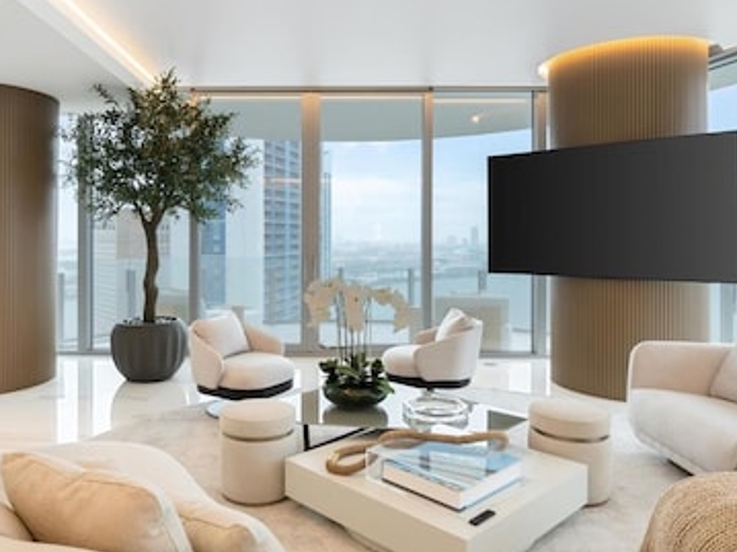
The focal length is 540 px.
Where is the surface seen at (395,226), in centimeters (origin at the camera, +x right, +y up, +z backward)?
(26, 56, -601)

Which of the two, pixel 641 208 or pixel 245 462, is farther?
pixel 641 208

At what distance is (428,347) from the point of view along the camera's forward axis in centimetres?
409

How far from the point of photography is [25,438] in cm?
344

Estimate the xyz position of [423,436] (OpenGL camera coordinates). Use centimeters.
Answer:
(23, -70, -254)

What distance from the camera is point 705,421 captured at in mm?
2931

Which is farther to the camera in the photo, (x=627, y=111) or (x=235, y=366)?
(x=627, y=111)

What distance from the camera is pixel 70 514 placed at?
92cm

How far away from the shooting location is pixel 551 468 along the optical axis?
2543mm

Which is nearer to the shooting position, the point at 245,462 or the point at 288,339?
the point at 245,462

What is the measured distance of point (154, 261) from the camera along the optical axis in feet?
15.9

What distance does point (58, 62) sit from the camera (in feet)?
12.4

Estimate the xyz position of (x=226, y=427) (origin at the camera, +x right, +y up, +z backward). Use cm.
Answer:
(-70, -72, -262)

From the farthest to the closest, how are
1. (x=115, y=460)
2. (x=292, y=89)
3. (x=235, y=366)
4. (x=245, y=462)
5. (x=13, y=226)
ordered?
(x=292, y=89), (x=13, y=226), (x=235, y=366), (x=245, y=462), (x=115, y=460)

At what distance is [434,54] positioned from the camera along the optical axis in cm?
460

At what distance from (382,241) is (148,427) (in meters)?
3.21

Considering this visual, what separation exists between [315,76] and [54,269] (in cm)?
311

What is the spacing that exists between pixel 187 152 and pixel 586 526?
12.9ft

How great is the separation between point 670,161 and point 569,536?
9.87ft

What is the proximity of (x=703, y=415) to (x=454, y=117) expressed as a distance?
12.6 feet

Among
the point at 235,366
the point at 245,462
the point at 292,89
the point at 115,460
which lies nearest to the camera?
the point at 115,460

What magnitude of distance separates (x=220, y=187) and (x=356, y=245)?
1712 mm

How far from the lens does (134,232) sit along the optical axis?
5.61 m
